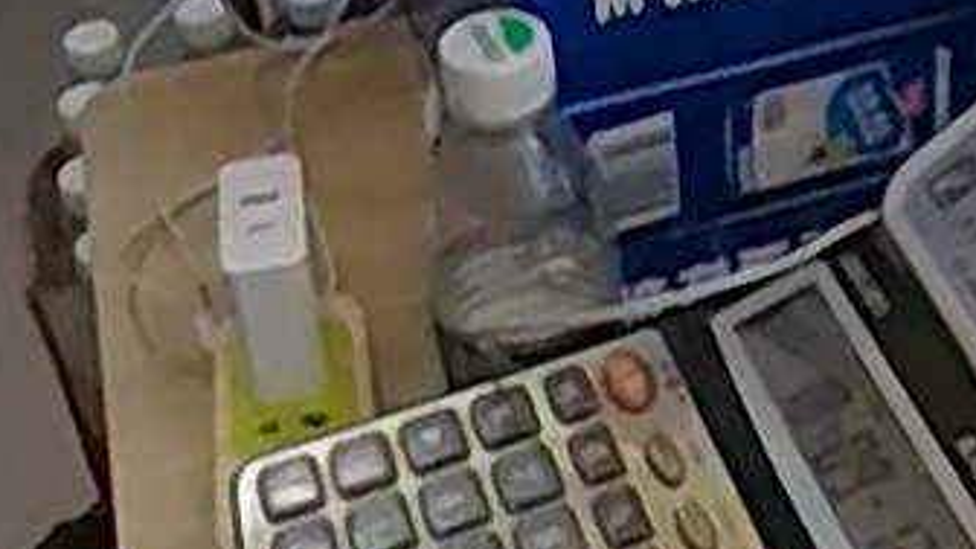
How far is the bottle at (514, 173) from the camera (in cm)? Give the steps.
Opposite edges: (458, 19), (542, 354)
Real size ≈ 10.4 cm
Size in pixels = √((542 − 458)² + (354 − 19)²) = 345 px
Focal length ≈ 1970 px
Distance = focal length × real size / size in pixels = 1970 × 10.4 / 345 = 59.4 cm
